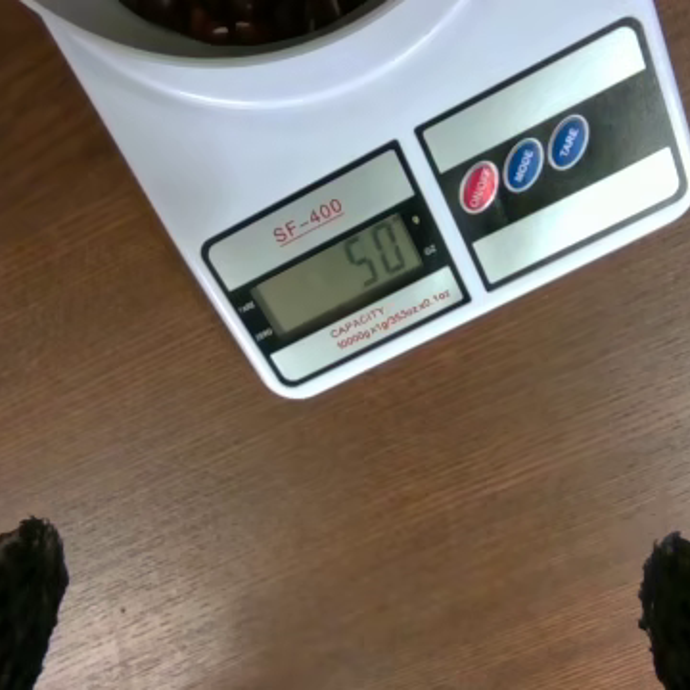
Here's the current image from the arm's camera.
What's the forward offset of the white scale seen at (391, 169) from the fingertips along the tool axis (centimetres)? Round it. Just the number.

12

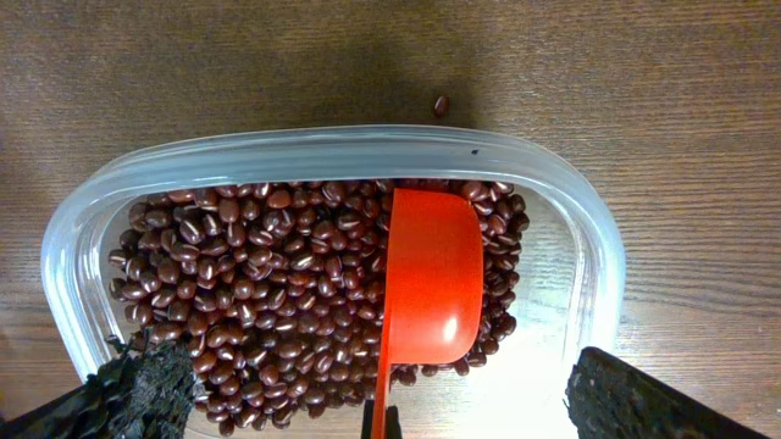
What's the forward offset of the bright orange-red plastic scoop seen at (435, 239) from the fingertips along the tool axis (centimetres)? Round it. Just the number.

3

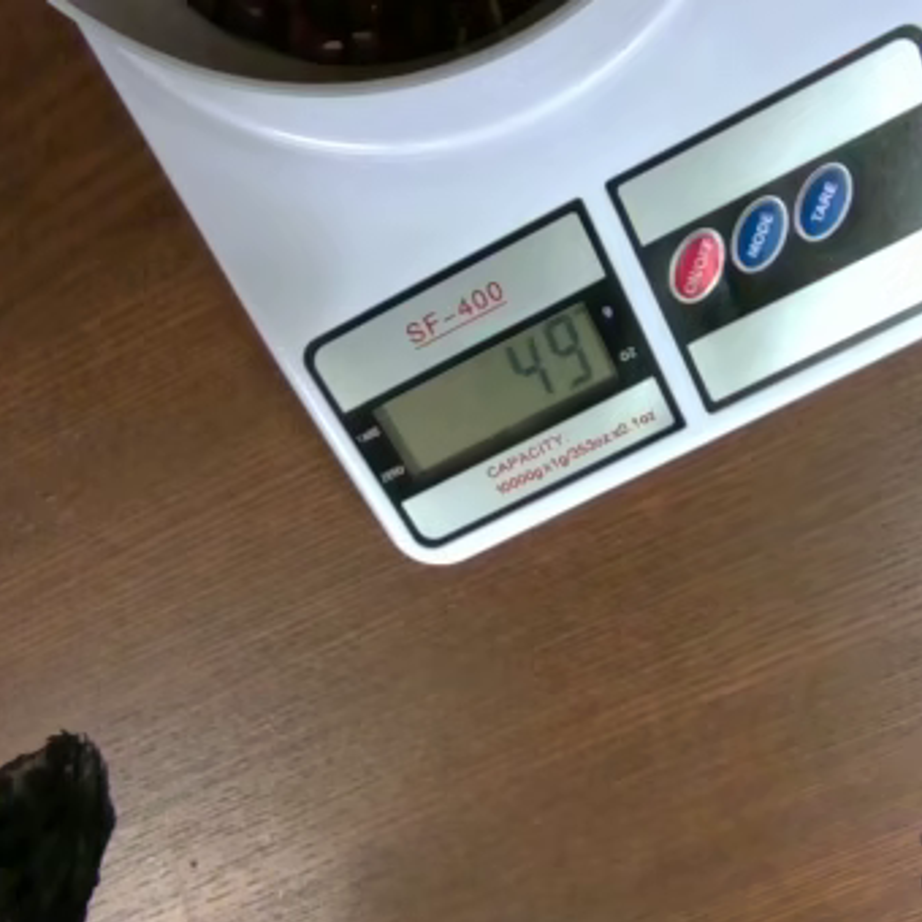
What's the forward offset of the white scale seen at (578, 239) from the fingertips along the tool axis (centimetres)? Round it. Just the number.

12

